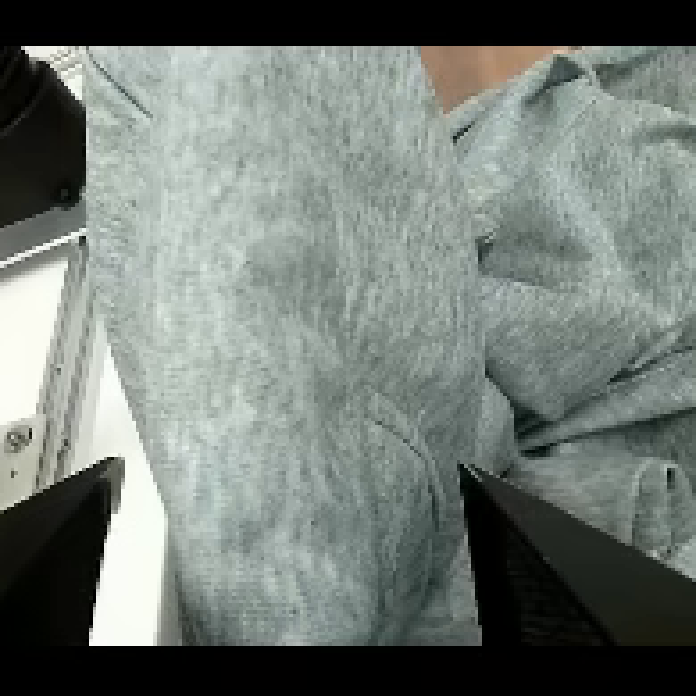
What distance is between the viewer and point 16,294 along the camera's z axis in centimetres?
63.4

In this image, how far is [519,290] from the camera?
321mm

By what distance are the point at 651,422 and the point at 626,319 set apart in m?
0.06

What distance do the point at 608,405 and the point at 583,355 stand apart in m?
0.04

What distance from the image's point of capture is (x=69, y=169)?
2.133 feet

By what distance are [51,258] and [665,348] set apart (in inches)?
18.57

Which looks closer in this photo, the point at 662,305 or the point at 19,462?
the point at 662,305

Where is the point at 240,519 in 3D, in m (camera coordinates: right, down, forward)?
(-0.018, 0.029, 0.137)

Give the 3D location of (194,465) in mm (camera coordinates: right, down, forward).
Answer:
(-27, 21, 140)

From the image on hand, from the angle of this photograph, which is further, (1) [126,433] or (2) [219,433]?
(1) [126,433]

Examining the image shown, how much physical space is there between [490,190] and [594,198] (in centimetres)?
5.0

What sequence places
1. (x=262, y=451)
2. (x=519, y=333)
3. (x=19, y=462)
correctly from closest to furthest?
(x=262, y=451) < (x=519, y=333) < (x=19, y=462)

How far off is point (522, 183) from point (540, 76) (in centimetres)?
7.6

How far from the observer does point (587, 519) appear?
334 mm

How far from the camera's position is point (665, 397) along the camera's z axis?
35.3cm

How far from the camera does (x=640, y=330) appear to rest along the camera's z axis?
1.086ft

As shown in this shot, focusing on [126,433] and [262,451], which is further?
[126,433]

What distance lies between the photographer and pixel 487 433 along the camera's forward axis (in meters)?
0.33

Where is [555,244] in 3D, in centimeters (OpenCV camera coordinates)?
(8.6, -4.3, 35.4)

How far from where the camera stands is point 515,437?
1.182ft

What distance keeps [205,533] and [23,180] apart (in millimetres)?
566

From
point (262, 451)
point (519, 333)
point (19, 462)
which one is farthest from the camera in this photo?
point (19, 462)

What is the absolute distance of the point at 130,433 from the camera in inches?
19.39
